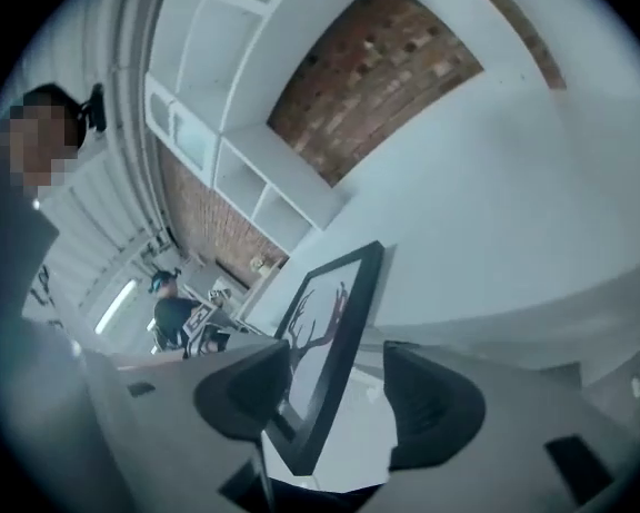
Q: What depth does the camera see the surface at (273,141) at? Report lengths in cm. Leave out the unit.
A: 59.6
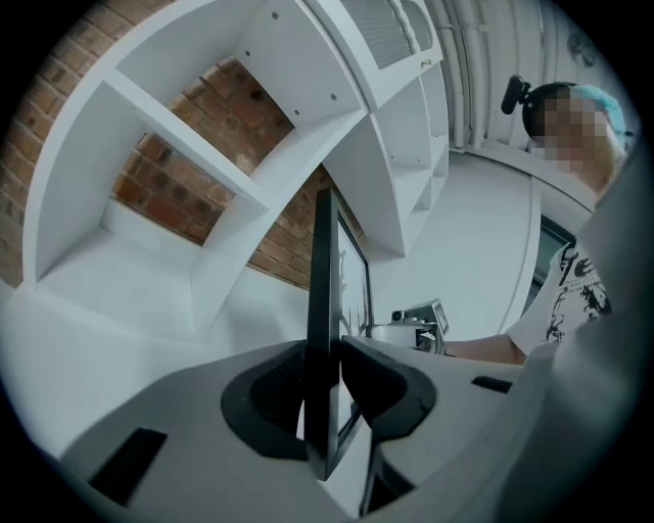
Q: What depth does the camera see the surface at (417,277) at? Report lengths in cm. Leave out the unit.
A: 71.2
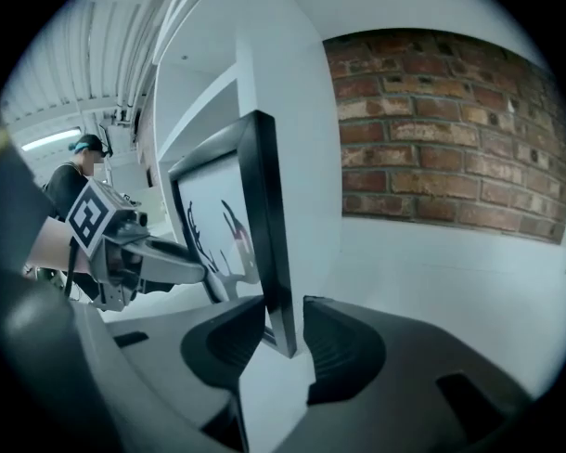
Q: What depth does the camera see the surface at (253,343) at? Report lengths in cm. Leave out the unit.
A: 8.2
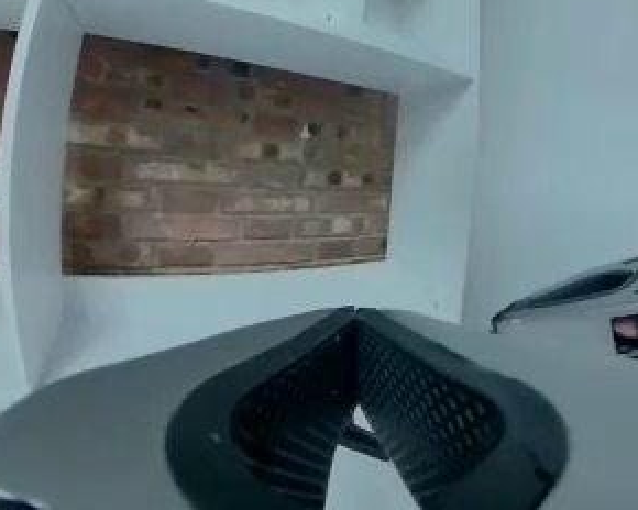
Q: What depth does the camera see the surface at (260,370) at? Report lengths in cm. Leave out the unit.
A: 7.7
